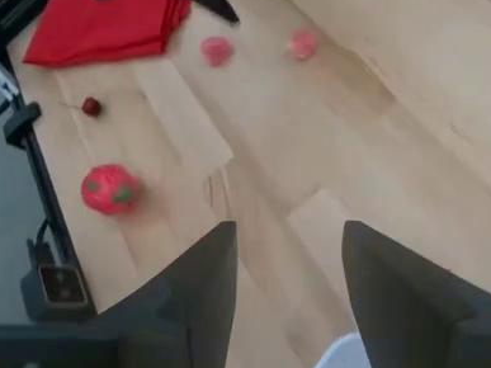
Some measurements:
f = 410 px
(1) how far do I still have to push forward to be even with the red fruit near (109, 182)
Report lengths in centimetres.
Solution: Only counting the approach direction, the red fruit near (109, 182) is forward of the fingertip plane by 25 centimetres.
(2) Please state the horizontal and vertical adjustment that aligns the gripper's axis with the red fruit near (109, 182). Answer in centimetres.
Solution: Aligning the claw with the red fruit near (109, 182) in gripper coordinates takes 15 centimetres left and 9 centimetres down.
